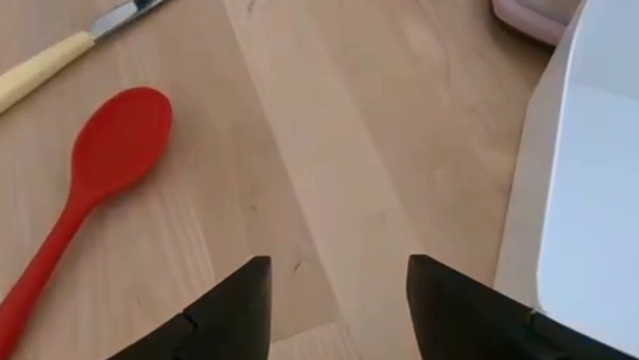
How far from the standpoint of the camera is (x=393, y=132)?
0.238 m

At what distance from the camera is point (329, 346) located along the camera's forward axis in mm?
187

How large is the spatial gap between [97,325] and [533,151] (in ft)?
0.670

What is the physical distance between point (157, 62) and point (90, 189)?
90 millimetres

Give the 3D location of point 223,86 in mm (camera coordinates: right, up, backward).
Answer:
(-54, 52, -251)

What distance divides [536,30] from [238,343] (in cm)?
24.3

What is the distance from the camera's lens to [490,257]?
0.207m

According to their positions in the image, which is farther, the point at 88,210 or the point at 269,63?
the point at 269,63

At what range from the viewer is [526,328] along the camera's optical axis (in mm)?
69

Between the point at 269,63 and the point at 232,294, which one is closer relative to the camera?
the point at 232,294

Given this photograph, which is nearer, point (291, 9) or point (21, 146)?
point (21, 146)

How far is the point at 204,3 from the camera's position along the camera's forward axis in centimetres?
28.0

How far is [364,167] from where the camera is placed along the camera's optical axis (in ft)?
0.748

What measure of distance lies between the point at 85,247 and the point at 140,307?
0.135 ft

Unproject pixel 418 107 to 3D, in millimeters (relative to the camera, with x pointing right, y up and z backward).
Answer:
(53, 39, -247)

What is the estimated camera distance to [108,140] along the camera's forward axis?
218mm

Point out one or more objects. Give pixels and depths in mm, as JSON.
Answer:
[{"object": "red spoon", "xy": [84, 208], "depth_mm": 201}]

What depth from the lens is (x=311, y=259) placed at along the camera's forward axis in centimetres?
20.5
